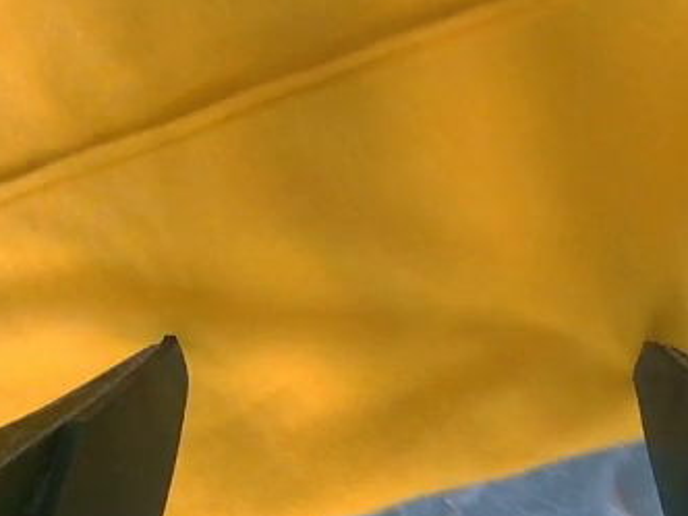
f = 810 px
Input: Tell me the distance from the viewpoint to the hem located at <384, 270>.
A. 15.3 cm
B. 71.1 cm
C. 33.0 cm
D. 7.1 cm
Output: A
Input: In the actual world, pixel <670, 5> is how far from the hem located at <384, 270>?
A. 4.4 cm
B. 11.1 cm
C. 7.0 cm
D. 2.8 cm
Output: C
Input: Does pixel <92, 56> sit beyond the 9.7 cm mark from the camera?
A. Yes
B. No
Output: A
Input: i need the depth for pixel <262, 245>
A. 15.3 cm
B. 29.9 cm
Output: A
Input: please estimate depth for pixel <318, 237>
A. 3.6 cm
B. 15.1 cm
C. 31.0 cm
D. 7.4 cm
Output: B
Input: What depth would a depth sensor at the camera report for pixel <23, 32>?
A. 9.0 cm
B. 14.6 cm
Output: B
Input: For this image, determine the depth of pixel <670, 5>.
A. 6.5 cm
B. 1.4 cm
C. 13.7 cm
D. 3.1 cm
Output: C
Input: Please tell me the depth of pixel <365, 181> as seen from the camera.
A. 10.4 cm
B. 14.8 cm
C. 21.2 cm
D. 30.2 cm
Output: B
